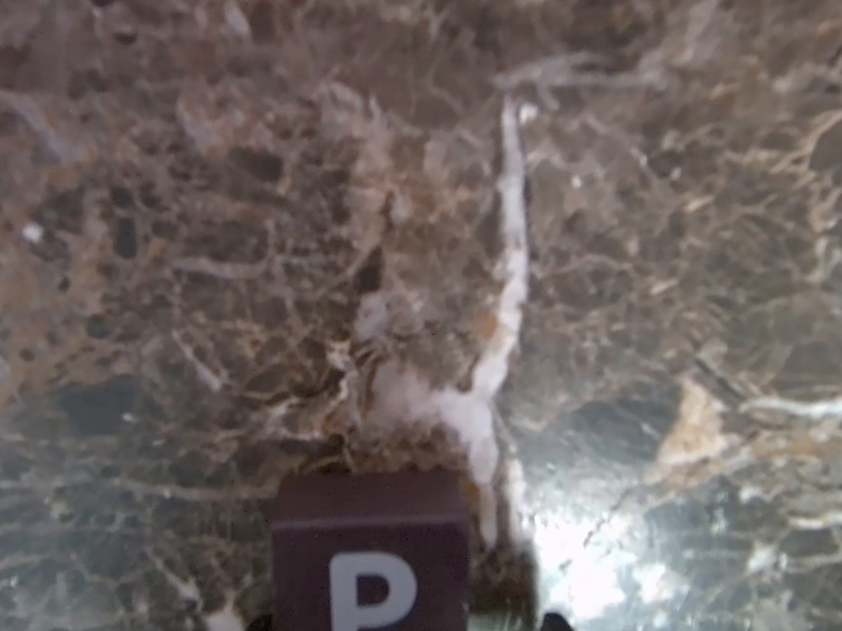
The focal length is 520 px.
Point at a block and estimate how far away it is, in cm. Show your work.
Location: (369, 533)
Opposite edges: (273, 583), (468, 578)
Apparent size = sqrt((468 - 273)^2 + (583 - 578)^2) = 195 px
Actual size ≈ 2.9 cm
Distance from the camera = focal length * actual size / apparent size = 520 * 2.9 / 195 = 7.7 cm
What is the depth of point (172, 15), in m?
0.072
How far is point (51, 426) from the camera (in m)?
0.084
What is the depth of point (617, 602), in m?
0.099
